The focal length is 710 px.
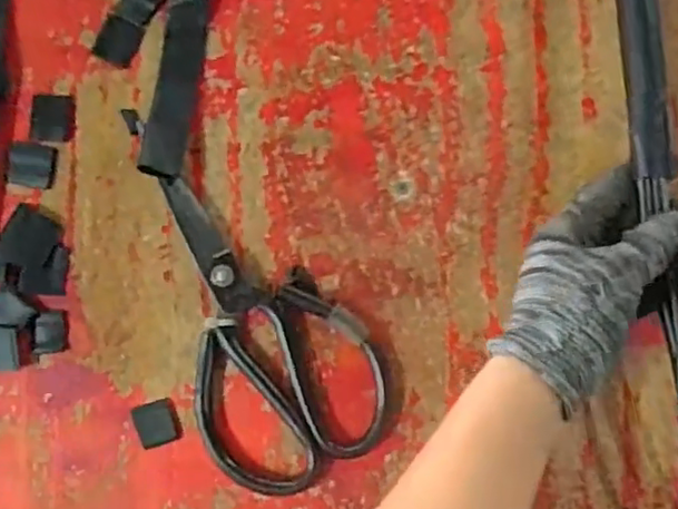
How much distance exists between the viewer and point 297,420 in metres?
0.411

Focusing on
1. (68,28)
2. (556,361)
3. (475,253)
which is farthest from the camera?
(68,28)

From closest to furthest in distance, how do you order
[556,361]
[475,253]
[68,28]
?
[556,361] < [475,253] < [68,28]

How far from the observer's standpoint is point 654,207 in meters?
0.370

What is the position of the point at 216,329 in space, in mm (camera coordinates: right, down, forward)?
(-71, 43, 414)

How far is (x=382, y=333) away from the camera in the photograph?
1.362ft

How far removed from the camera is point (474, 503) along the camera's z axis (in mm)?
307

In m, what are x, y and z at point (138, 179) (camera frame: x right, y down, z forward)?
(-0.124, -0.046, 0.447)

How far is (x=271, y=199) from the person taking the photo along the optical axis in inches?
16.99

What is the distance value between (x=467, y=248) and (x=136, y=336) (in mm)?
204

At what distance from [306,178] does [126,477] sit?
0.685 feet

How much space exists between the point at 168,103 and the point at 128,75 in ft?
0.129

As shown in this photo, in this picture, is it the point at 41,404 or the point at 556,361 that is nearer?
the point at 556,361

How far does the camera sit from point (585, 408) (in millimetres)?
398

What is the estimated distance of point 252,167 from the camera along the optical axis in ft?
1.425

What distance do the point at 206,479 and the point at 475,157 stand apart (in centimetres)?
24.7

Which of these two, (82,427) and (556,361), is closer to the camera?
(556,361)

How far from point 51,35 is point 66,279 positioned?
156 mm

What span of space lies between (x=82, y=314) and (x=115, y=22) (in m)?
0.183

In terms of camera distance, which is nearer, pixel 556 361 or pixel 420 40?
pixel 556 361

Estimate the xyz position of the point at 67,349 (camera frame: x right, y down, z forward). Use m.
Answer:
(-0.167, 0.058, 0.439)

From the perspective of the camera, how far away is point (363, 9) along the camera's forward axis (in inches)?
17.24

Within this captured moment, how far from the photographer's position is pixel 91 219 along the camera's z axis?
1.454ft
